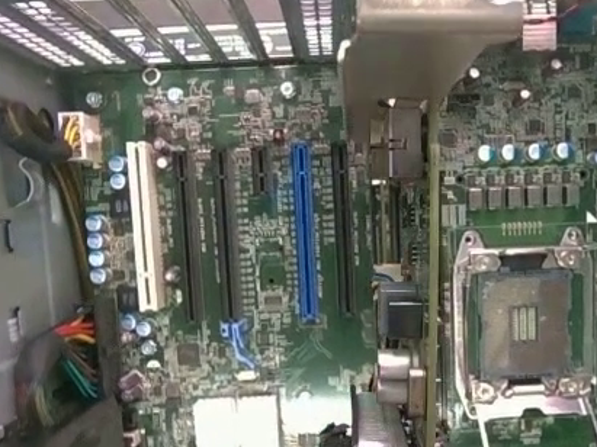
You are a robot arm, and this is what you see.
[request] For this image, is the motherboard at 267,285 less than 48 centimeters away from the camera?
[reply] yes
[request] If I'm looking through this camera, how far away is the spot at pixel 565,324? Tell me briefly.
[reply] It's about 29.3 centimeters away.
[request] So how far away from us is the CPU socket at 528,306 in this picture? Tell me briefly.
[reply] Maybe 29.6 centimeters.
[request] Which of the spot at pixel 231,273 and the spot at pixel 222,5 is the camera farther from? Tell me briefly.
[reply] The spot at pixel 231,273 is farther.
[request] What's the depth to the spot at pixel 275,311? Tell me briefly.
[reply] Depth: 30.5 centimeters.
